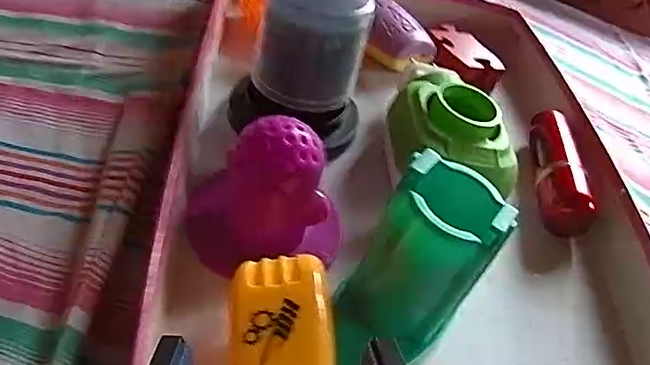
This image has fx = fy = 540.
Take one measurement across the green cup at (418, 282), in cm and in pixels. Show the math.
Physical size ≈ 3.2 cm
Edges: (364, 253), (459, 305)
Size in pixels = √((459 - 364)² + (305 - 253)²) = 108 px
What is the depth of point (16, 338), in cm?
15.0
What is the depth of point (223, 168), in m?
0.210
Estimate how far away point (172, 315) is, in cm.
16.5
